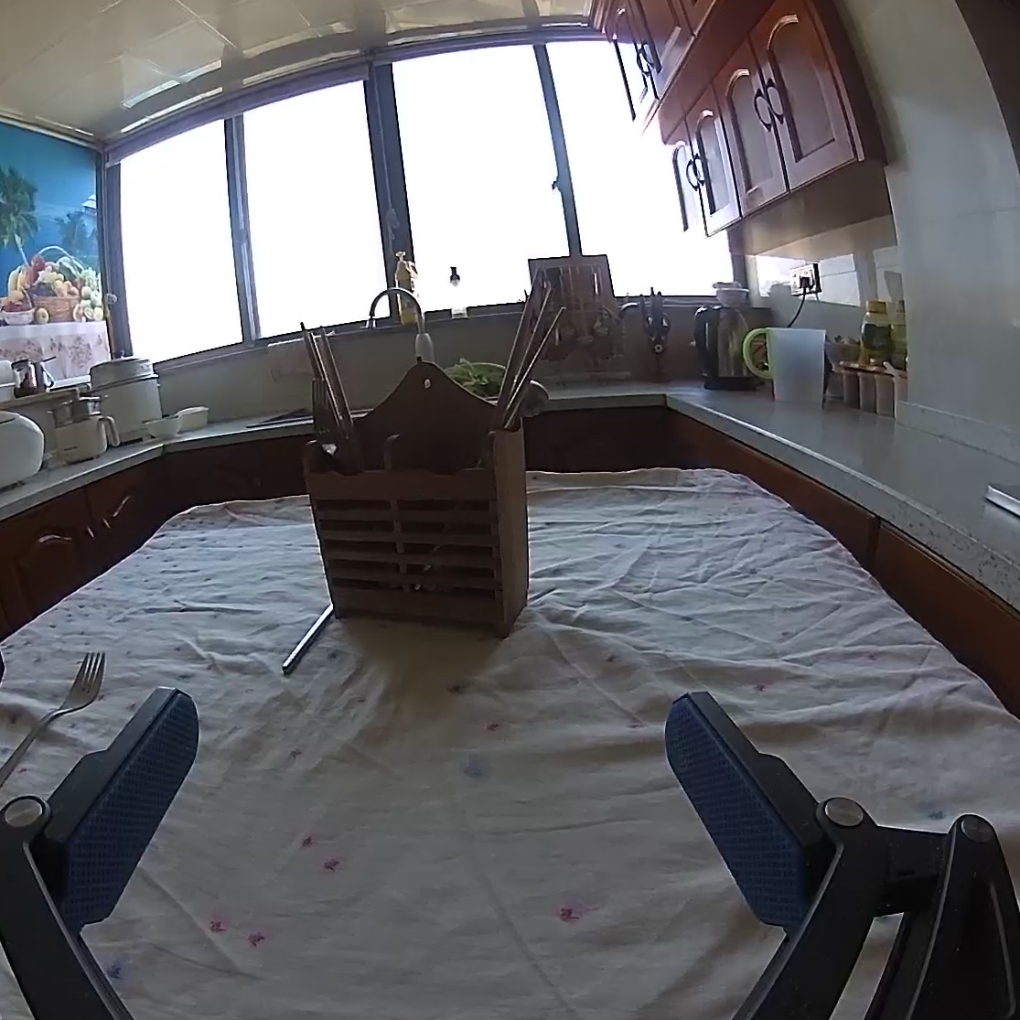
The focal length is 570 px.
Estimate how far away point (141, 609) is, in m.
0.49
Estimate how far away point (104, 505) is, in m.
1.32
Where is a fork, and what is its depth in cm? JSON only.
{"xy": [93, 667], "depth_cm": 36.5}
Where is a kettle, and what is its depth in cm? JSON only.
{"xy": [724, 328], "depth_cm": 125.8}
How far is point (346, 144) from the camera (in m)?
1.89
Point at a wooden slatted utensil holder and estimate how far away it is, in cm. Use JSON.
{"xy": [424, 534], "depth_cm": 38.5}
